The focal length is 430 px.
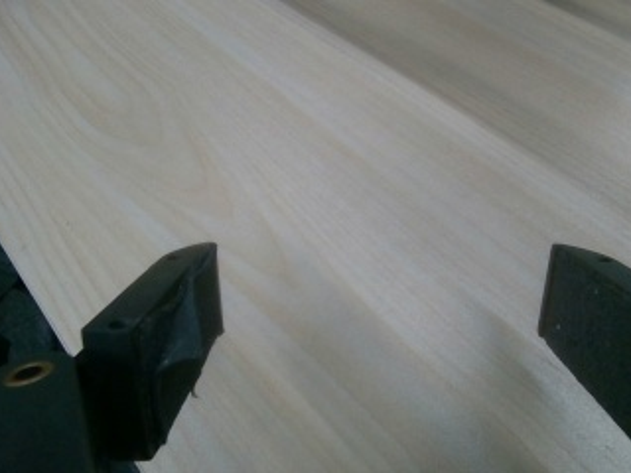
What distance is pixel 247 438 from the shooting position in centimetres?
11.1

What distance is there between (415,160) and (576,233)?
0.054 metres

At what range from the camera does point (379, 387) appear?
4.39 inches

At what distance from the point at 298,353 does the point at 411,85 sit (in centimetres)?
10.6

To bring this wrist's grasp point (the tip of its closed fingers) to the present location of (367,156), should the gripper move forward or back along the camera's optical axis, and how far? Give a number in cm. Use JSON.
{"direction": "forward", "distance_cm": 3.5}

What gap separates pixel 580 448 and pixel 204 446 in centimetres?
9.3

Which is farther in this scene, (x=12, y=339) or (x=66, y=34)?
(x=12, y=339)

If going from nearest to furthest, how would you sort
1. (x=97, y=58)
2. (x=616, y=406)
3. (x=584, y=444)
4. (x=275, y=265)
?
(x=616, y=406)
(x=584, y=444)
(x=275, y=265)
(x=97, y=58)

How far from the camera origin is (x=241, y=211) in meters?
0.144

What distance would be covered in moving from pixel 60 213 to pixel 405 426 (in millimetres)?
134

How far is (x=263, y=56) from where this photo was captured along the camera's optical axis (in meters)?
0.179

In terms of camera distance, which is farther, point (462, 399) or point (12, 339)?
point (12, 339)

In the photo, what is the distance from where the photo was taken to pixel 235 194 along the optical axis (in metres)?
0.148

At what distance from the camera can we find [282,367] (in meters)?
0.118

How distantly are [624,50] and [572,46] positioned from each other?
18 millimetres

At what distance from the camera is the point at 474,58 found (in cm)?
16.1

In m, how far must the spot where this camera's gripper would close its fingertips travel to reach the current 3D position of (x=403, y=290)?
0.017

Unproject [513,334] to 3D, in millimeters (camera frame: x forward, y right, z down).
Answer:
(112, 53, 26)

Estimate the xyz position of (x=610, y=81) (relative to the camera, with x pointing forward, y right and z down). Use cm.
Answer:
(14.6, 10.5, -5.5)

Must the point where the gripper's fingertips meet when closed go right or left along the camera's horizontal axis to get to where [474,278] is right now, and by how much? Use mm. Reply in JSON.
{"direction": "right", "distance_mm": 30}

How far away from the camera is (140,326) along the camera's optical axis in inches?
2.57

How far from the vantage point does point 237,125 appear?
163 mm

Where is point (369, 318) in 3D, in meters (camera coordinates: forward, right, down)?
(0.120, 0.016, 0.023)

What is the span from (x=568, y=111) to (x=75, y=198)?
0.578 feet

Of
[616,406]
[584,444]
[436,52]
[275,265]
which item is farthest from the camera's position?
[436,52]

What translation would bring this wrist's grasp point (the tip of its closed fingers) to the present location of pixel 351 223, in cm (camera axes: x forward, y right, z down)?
(2.4, -0.4, -1.1)

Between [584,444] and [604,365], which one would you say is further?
[584,444]
